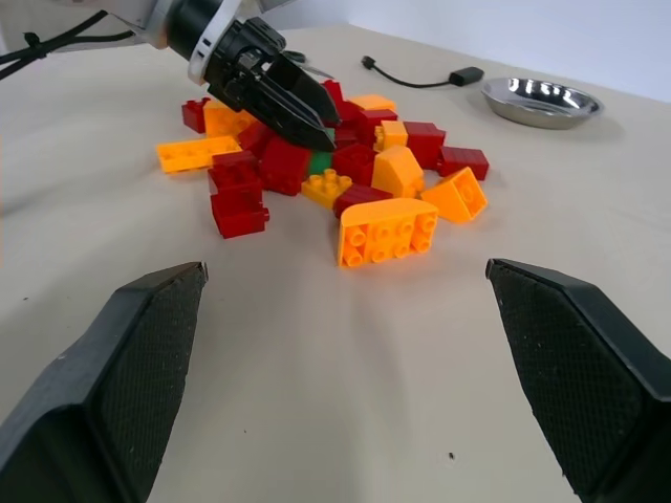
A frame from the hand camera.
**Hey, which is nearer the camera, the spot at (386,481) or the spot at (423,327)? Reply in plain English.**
The spot at (386,481) is closer.

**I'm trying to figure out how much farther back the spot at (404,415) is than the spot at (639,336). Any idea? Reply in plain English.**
The spot at (404,415) sits 0.110 m further back.

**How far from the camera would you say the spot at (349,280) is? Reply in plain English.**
Looks like 0.241 m.

